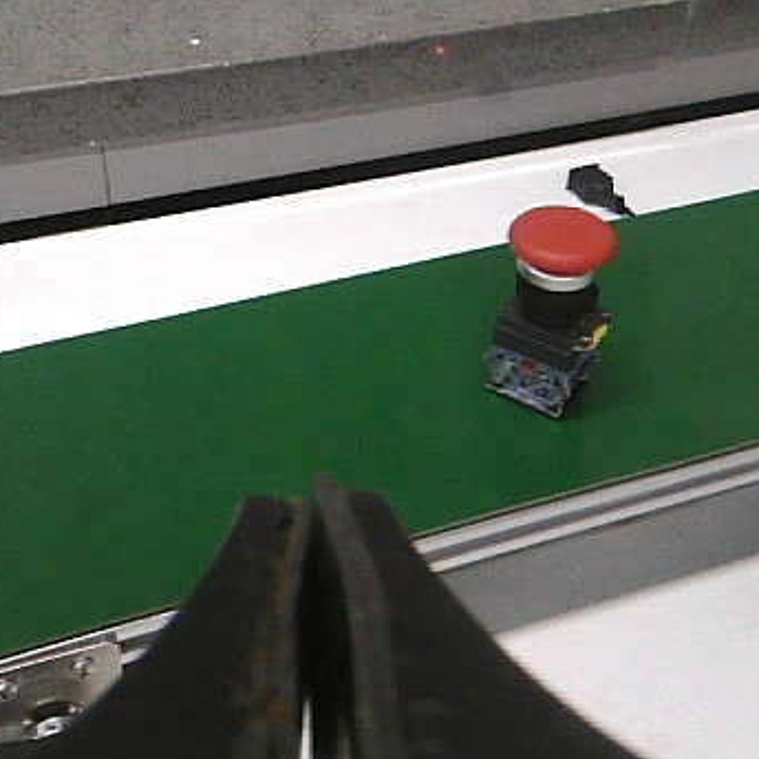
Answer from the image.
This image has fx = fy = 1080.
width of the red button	36 millimeters
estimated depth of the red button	383 millimeters
